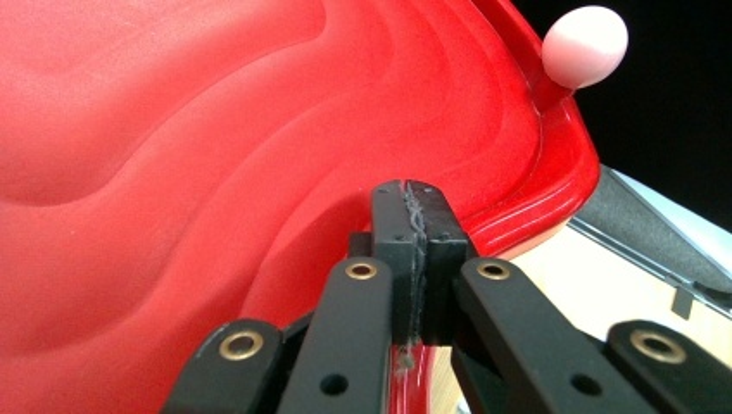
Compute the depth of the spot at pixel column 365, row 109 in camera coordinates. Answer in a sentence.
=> The spot at pixel column 365, row 109 sits about 12.6 cm away.
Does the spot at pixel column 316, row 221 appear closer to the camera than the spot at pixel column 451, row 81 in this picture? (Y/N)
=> Y
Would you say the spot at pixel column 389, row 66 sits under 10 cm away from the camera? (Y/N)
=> N
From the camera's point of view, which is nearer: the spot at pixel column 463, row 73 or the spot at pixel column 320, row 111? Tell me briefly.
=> Should be the spot at pixel column 320, row 111.
